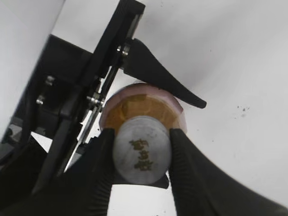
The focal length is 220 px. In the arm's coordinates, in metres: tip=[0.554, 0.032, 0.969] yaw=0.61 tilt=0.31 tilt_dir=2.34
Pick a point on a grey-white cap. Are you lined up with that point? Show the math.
Grey-white cap: at (142, 155)
Going straight down, the gripper lands at: (142, 145)
Offset right in the image ≈ 0.001 m
Offset up in the image ≈ 0.003 m
Image right, in the arm's axes = (cos(yaw), sin(yaw)) = (cos(0.61), sin(0.61)) = (0.820, 0.573)
Image up, in the arm's axes = (-sin(yaw), cos(yaw)) = (-0.573, 0.820)
Move = offset right × image right + offset up × image up = 0.001 × (0.820, 0.573) + 0.003 × (-0.573, 0.820) = (-0.001, 0.003) m
New position = tip + move = (0.554, 0.032) + (-0.001, 0.003) = (0.553, 0.035) m
Length of the move = √((-0.001)² + 0.003²) = 0.003 m
Lined up (within 0.02 m)? 0.003 < 0.02, so yes
